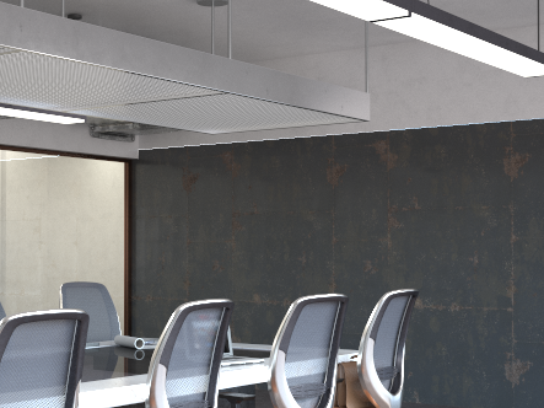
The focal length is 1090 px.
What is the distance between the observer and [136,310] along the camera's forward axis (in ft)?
39.4

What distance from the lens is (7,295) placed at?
10554 millimetres

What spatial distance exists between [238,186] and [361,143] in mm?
1484

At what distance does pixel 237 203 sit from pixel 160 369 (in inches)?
262

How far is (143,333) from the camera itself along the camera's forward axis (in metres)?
11.9

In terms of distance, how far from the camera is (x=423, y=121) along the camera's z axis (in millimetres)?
10190

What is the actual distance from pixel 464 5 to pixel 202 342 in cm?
482

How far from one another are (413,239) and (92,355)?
438cm

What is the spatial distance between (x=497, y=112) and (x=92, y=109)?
163 inches

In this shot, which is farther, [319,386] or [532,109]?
[532,109]

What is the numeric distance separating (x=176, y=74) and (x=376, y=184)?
4.84 meters

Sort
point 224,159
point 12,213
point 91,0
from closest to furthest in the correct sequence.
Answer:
point 91,0 < point 12,213 < point 224,159

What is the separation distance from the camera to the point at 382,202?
10.4m

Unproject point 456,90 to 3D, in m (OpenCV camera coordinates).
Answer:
(1.66, -1.03, 10.01)

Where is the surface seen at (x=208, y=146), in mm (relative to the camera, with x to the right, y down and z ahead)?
(-680, -605, 11550)

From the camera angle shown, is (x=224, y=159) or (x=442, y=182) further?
(x=224, y=159)

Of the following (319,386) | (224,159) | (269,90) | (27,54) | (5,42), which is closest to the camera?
(5,42)

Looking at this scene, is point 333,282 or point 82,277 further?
point 82,277

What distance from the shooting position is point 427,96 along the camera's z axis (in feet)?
33.4

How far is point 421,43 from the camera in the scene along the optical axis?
10224mm

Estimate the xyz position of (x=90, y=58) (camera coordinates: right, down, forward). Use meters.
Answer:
(-0.89, -0.71, 5.29)

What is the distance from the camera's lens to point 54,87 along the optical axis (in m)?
6.17

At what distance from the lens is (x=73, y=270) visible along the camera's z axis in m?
11.3
